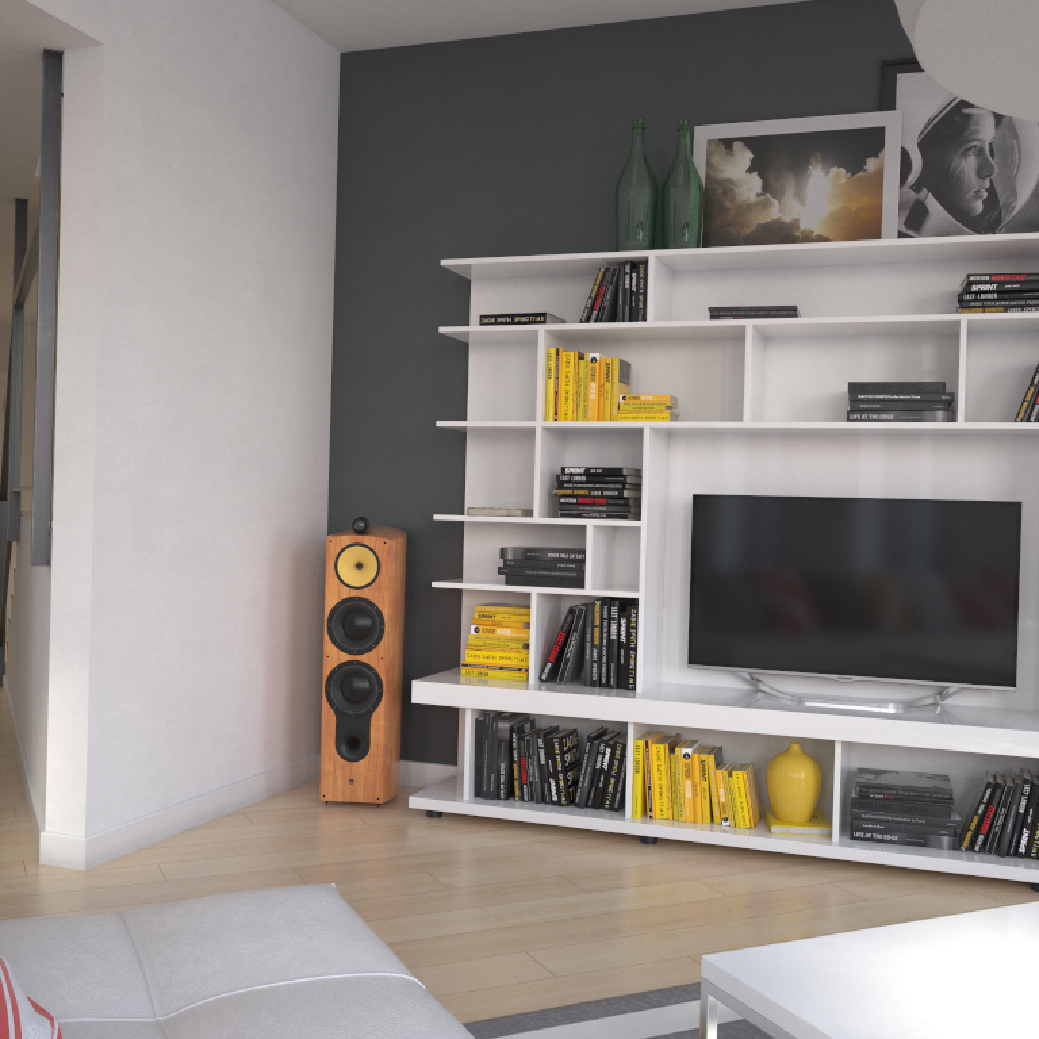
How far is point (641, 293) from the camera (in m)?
4.33
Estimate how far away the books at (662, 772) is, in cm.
422.0
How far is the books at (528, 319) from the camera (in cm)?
449.6
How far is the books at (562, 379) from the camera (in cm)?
445.9
